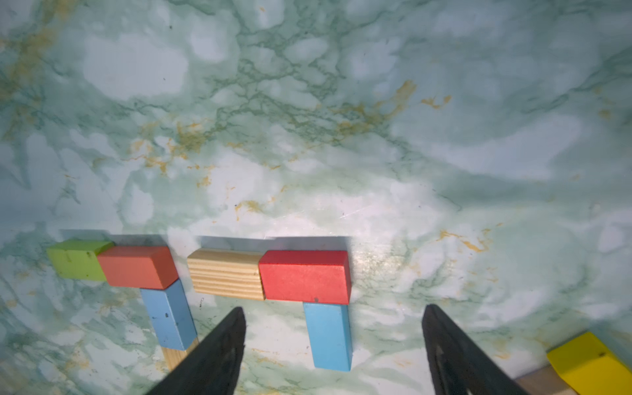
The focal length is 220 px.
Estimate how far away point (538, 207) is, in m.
0.119
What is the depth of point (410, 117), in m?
0.120
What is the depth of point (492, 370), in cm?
6.3
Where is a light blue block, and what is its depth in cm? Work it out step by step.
Location: (328, 335)
Edges: (309, 338), (350, 334)
Size in the image = √((350 − 309)² + (338 − 334)²) = 41 px
Actual size ≈ 3.0 cm
Depth = focal length × actual size / size in the image = 220 × 3.0 / 41 = 16.1 cm
